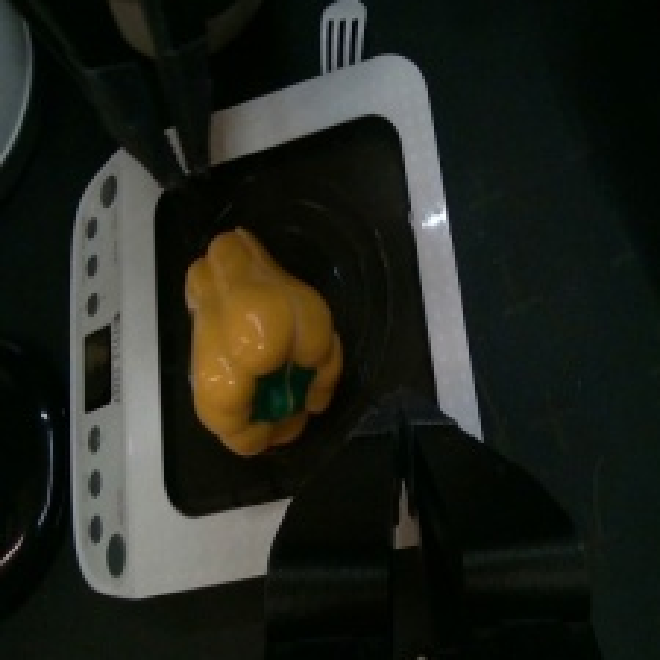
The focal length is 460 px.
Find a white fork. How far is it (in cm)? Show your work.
Pixel: (341, 24)
Endpoints: (321, 29), (362, 29)
Apparent span = 362 - 321 = 41 px
Actual span ≈ 2.2 cm
Depth = focal length * actual span / apparent span = 460 * 2.2 / 41 = 24.7 cm
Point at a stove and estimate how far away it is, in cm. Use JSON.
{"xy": [432, 221], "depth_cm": 18.7}
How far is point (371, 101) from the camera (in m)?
0.200
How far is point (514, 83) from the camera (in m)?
0.227
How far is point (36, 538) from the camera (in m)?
0.217
